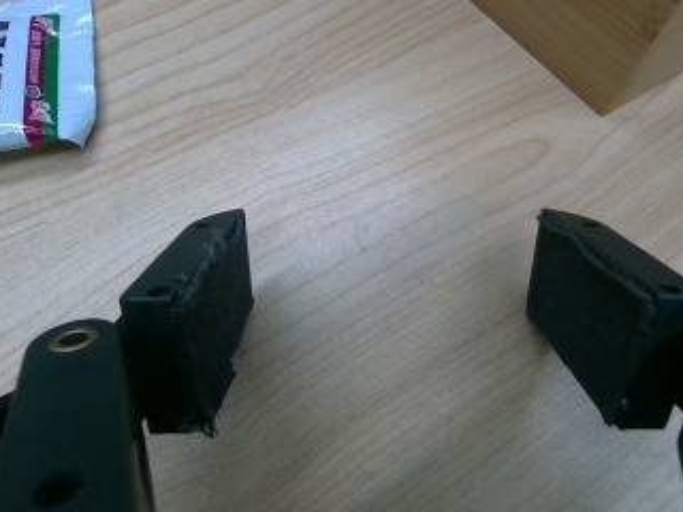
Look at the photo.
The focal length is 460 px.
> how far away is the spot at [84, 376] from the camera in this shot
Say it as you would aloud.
two inches
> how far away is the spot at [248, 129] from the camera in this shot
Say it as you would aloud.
five inches
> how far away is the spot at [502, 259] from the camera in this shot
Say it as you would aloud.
four inches
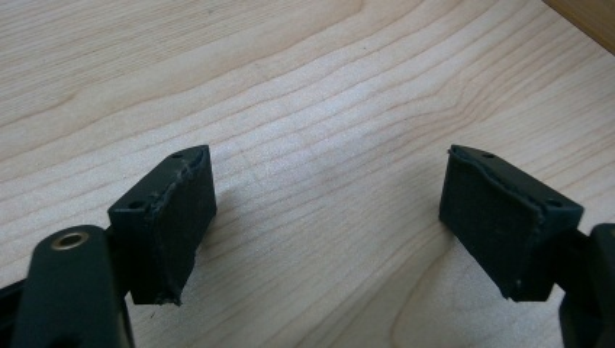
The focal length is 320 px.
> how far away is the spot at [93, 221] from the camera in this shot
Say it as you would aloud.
four inches
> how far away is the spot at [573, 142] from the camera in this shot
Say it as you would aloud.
four inches
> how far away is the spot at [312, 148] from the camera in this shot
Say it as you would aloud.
four inches
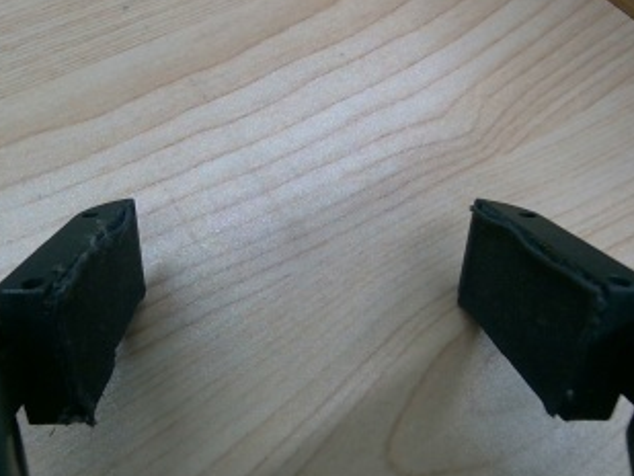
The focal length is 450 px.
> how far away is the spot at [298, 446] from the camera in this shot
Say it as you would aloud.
three inches
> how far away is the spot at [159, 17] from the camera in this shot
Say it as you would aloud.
five inches
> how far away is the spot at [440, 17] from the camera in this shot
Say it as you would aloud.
six inches
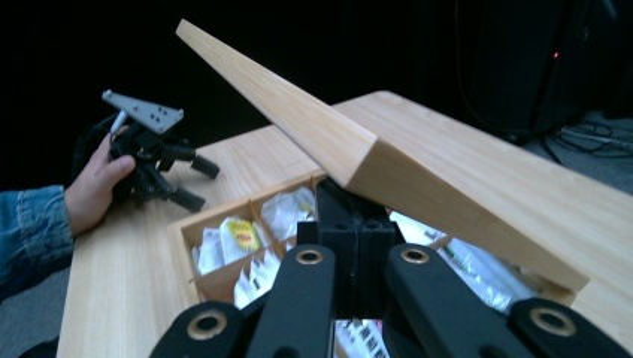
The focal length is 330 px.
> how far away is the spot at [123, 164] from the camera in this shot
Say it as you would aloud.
fifteen inches
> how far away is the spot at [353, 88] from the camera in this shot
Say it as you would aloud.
fifty-three inches
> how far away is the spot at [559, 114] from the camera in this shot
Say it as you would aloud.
sixty-three inches
